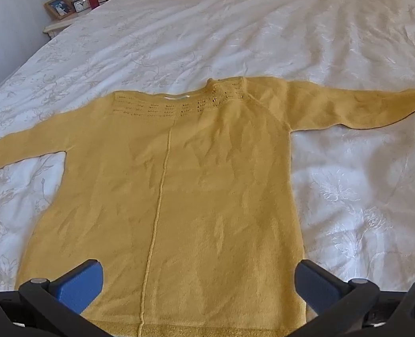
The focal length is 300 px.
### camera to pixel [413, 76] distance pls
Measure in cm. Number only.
53.5

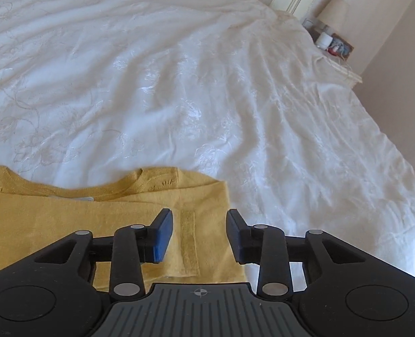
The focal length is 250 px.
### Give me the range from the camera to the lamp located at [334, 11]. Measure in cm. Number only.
135.9

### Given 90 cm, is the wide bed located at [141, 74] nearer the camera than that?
Yes.

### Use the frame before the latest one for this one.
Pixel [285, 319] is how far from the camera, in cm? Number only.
28.2

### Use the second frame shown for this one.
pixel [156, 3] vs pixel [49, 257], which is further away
pixel [156, 3]

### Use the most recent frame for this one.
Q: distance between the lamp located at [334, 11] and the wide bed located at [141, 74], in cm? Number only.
164.6

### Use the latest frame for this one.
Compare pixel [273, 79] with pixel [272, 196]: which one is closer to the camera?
pixel [272, 196]

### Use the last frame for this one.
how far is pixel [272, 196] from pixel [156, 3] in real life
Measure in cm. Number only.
71.7

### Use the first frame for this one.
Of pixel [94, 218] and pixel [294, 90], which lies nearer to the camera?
pixel [94, 218]

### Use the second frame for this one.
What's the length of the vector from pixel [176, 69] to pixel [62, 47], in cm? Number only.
25.8

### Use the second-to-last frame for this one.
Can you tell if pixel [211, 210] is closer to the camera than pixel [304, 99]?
Yes.

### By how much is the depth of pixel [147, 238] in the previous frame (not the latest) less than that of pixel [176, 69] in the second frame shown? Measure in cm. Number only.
13.1

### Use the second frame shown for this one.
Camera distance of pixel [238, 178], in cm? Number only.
39.7

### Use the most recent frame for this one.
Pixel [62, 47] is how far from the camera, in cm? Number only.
41.8

